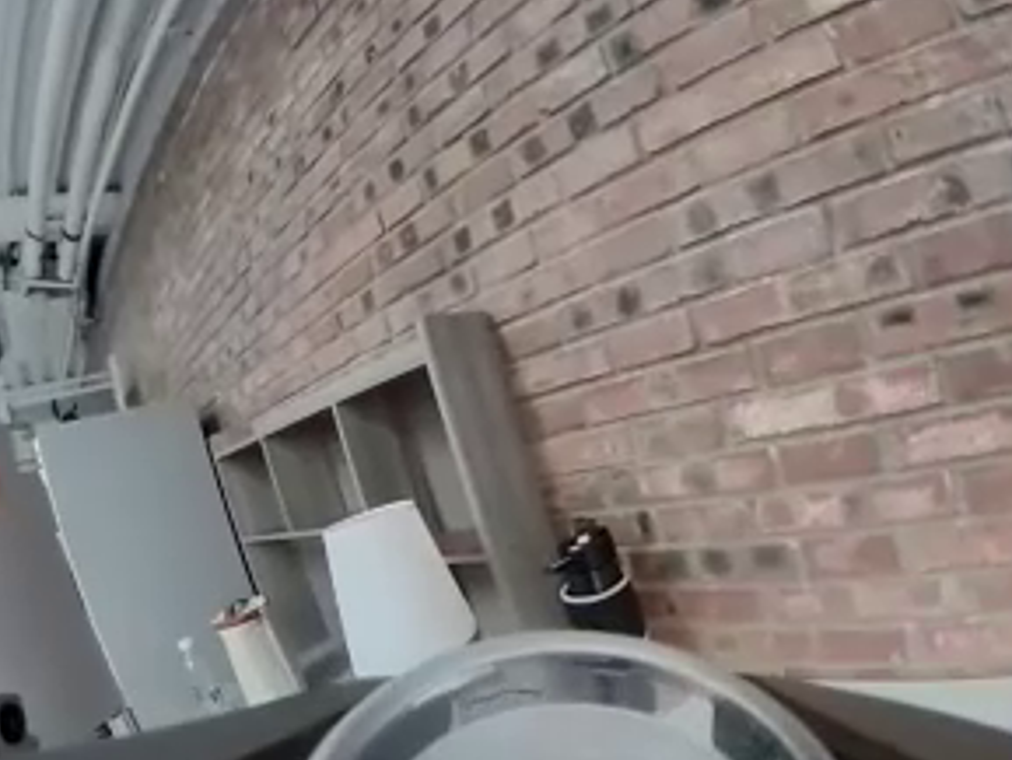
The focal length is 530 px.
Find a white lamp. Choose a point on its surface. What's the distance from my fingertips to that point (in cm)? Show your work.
Where the fingertips would meet: at (536, 676), depth ≈ 10.7 cm
White lamp: at (400, 600), depth ≈ 55.5 cm
Forward = object depth - fingertip depth = 55.5 - 10.7 = 44.8 cm
Right of the fingertips ≈ -17.9 cm
Down from the fingertips ≈ 13.9 cm
Total distance = √(forward² + right² + down²) = √(44.8² + (-17.9)² + 13.9²) = 50.2 cm
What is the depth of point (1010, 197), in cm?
38.1
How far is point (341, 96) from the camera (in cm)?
86.8
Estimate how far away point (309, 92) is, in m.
0.93
